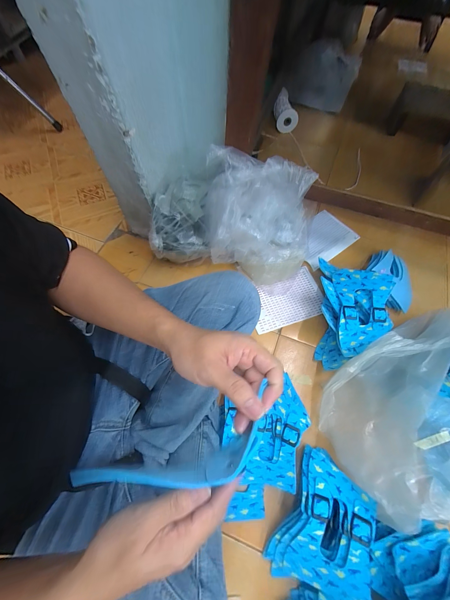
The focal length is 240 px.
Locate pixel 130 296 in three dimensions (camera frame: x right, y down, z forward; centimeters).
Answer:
(-10.9, -0.4, 27.4)

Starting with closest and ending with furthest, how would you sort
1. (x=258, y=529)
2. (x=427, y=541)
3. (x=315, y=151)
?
(x=427, y=541) → (x=258, y=529) → (x=315, y=151)

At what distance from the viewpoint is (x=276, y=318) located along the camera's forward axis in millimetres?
609

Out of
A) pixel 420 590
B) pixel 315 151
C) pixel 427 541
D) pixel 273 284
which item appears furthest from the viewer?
pixel 315 151

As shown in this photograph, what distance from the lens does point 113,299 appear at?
0.271 metres

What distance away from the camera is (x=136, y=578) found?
0.181 meters

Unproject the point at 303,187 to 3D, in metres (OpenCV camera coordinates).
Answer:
(0.164, -0.235, 0.495)

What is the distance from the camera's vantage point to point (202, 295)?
0.381 metres

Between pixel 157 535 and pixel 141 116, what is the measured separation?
0.603m

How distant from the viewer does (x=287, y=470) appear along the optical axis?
0.412 meters

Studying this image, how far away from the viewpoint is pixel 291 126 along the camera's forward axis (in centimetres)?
94.2

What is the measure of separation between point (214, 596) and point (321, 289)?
23.65 inches

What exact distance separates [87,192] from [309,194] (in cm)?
71.3

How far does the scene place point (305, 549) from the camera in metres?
0.369

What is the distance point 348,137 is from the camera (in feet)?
2.834

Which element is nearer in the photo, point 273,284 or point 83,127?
point 83,127

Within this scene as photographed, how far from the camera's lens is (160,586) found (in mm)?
274

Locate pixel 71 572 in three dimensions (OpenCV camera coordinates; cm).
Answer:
(-12.2, 21.6, 18.6)

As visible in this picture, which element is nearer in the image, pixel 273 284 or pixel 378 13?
pixel 273 284

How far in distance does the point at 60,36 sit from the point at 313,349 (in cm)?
69.9

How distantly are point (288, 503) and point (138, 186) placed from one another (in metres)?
0.717

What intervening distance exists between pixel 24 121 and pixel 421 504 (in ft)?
5.227

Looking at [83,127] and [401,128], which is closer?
[83,127]
